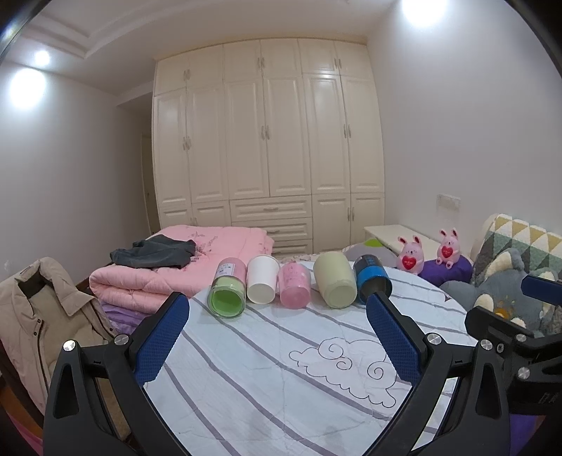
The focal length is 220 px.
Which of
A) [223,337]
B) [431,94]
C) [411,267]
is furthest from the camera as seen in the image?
[431,94]

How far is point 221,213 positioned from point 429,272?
1827 mm

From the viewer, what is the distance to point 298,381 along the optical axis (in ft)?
0.71

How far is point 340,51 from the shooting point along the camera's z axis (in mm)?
1644

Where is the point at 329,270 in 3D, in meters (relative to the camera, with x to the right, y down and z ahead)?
(0.096, 0.072, 0.379)

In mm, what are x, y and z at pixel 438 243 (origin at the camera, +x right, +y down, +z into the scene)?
(1134, 93, 1204)

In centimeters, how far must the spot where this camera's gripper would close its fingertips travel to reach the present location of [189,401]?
19.9

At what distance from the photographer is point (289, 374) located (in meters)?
0.23

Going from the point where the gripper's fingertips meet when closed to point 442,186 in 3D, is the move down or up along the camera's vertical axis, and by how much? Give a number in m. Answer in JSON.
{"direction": "up", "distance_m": 0.335}

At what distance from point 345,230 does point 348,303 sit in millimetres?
1870

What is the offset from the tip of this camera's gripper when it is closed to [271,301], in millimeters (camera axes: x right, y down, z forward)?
(-9, 99, 263)

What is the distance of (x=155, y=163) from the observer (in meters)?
1.94

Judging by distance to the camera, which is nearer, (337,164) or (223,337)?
(223,337)

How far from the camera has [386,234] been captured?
1.54 metres

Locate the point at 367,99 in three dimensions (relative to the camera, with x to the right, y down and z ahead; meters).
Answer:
(0.945, -1.352, 1.794)

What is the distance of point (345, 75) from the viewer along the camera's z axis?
172.8cm

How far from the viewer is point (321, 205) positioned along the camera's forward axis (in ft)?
6.80

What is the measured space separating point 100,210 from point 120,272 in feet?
6.88

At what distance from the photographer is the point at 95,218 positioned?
6.781 ft

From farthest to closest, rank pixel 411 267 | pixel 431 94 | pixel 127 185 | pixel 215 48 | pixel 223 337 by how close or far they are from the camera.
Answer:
pixel 127 185 > pixel 215 48 > pixel 431 94 > pixel 411 267 > pixel 223 337

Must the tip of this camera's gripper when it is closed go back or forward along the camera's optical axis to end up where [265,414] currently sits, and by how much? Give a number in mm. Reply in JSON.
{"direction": "forward", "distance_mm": 39}

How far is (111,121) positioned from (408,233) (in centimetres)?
389.2

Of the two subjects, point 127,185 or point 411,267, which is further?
point 127,185

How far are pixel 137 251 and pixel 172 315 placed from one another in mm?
1149

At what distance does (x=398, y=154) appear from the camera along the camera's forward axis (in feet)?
5.44

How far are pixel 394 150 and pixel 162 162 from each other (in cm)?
229.6

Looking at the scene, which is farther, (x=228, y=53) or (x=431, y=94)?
(x=228, y=53)
